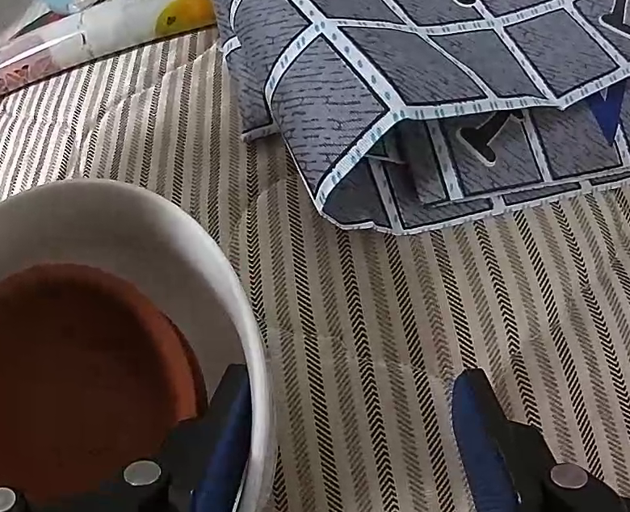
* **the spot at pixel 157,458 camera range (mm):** 81
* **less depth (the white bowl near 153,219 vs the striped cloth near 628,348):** white bowl
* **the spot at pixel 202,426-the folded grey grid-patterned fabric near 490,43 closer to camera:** spot at pixel 202,426
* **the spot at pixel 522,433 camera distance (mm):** 87
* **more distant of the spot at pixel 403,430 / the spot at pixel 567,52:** spot at pixel 567,52
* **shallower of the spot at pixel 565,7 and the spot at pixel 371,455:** spot at pixel 371,455
